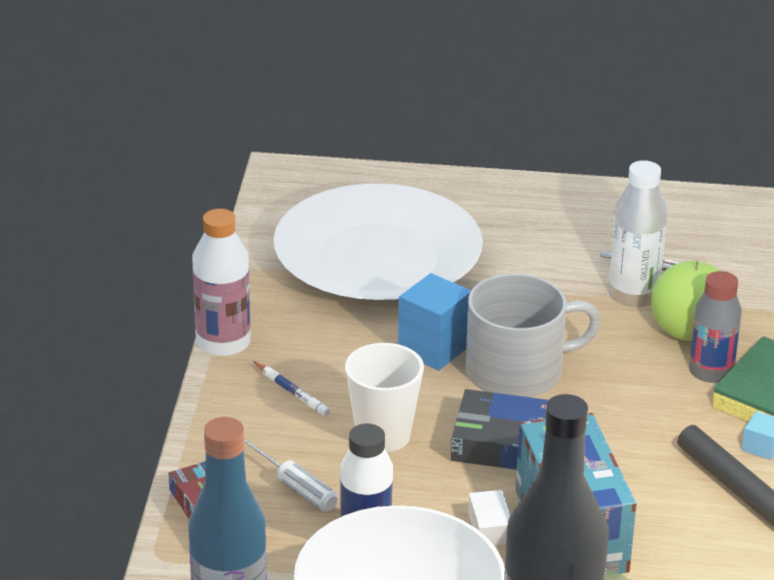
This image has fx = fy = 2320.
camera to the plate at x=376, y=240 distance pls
Roughly 2.36 metres from the viewpoint.
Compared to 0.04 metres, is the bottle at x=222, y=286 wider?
yes
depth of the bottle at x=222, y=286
That's 2.16 metres.
